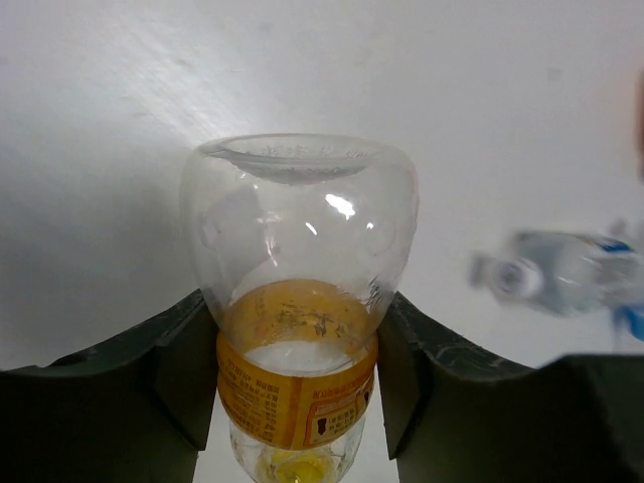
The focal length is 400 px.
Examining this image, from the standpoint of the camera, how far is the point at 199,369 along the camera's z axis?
0.360ft

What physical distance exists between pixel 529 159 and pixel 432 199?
11.4 centimetres

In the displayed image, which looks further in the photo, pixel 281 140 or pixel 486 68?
pixel 486 68

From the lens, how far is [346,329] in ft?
0.371

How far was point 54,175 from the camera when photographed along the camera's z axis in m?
0.186

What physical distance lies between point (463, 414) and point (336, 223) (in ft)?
0.684

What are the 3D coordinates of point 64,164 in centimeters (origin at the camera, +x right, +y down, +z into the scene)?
(-11.9, -3.9, 18.7)

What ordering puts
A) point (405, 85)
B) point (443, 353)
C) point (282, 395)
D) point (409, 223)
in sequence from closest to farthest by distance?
point (443, 353), point (282, 395), point (405, 85), point (409, 223)

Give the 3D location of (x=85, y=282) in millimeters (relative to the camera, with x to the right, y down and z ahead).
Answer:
(-118, 19, 201)

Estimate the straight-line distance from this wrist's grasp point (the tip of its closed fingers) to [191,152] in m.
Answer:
0.110

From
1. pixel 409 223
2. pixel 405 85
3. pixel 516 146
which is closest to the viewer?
pixel 405 85

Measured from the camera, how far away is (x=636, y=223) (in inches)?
17.81

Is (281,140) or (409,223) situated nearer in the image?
(281,140)

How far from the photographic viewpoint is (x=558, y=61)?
1.087 feet

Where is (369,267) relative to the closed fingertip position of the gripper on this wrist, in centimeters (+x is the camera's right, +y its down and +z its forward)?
(4.5, -0.1, 13.7)

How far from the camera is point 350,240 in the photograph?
10.68 inches

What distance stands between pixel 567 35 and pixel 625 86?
10.9cm

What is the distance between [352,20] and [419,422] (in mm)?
233

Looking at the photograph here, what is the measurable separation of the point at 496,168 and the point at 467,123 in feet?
0.171

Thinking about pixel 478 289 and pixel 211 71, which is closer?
pixel 211 71

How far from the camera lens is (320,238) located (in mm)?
259

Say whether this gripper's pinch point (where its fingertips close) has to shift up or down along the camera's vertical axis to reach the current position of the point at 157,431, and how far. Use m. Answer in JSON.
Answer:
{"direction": "down", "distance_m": 0.022}

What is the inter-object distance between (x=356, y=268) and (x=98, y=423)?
9.04 inches

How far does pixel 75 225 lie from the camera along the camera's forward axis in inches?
7.64

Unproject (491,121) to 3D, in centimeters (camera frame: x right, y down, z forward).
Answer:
(14.0, -9.8, 31.0)

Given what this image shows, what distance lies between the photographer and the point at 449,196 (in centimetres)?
30.6

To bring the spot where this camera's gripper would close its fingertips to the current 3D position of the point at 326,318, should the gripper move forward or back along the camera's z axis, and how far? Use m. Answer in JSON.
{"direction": "back", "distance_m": 0.038}
